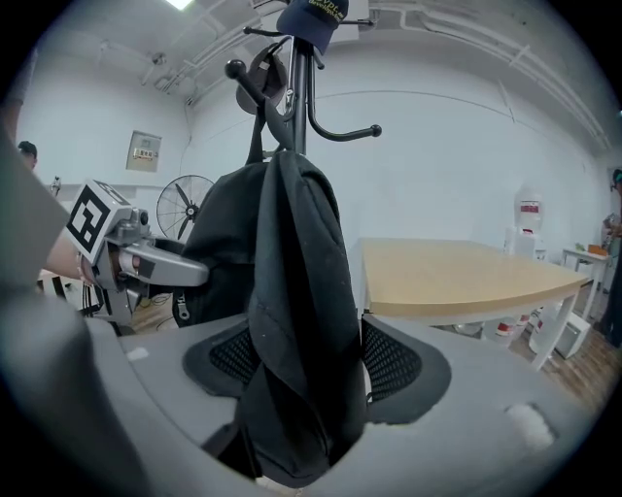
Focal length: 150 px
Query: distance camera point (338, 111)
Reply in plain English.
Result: It's roughly 103.9 centimeters from the lens.
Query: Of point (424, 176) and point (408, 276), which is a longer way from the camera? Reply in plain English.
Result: The more distant is point (424, 176).
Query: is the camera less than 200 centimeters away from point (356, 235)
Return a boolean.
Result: True
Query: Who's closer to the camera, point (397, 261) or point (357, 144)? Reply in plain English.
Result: That would be point (397, 261).
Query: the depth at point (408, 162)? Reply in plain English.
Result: The depth is 96.2 centimeters.
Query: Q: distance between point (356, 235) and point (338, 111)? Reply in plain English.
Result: About 113.8 centimeters.
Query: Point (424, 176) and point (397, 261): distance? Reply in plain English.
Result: It's about 95.8 centimeters.
